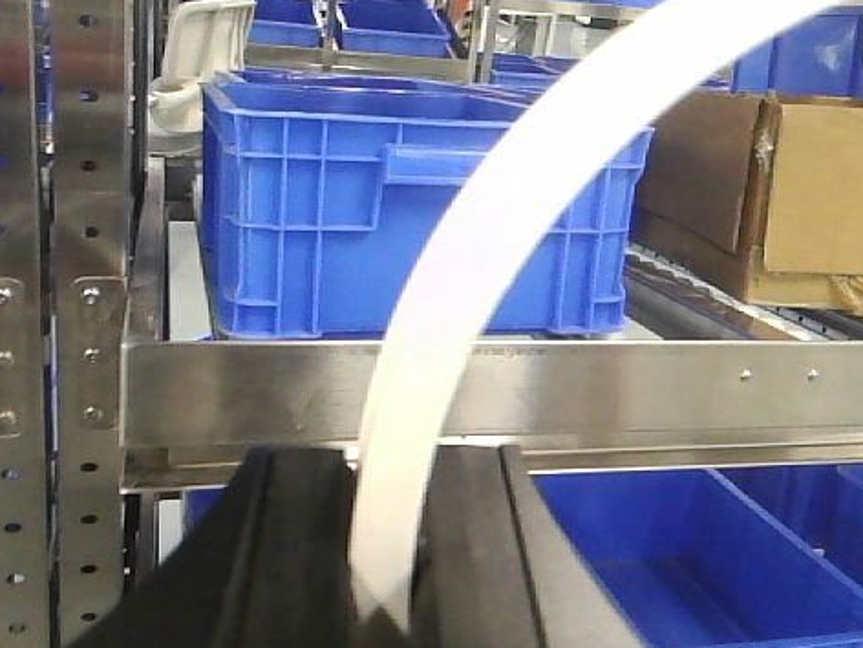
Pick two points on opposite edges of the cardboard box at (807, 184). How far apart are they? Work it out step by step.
True span ≈ 19.9 cm
Endpoints: (801, 305), (812, 99)
Span in the image = √((812 − 801)² + (305 − 99)²) = 206 px
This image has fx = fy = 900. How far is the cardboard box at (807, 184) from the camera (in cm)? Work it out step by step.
Depth = focal length × true span ÷ span in the image = 900 × 19.9 ÷ 206 = 86.9 cm
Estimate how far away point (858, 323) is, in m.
0.961
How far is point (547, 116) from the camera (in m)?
0.085
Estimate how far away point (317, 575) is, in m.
0.086
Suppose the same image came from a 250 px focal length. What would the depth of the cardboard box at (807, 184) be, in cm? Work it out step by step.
Depth = focal length × true span ÷ span in the image = 250 × 19.9 ÷ 206 = 24.2 cm
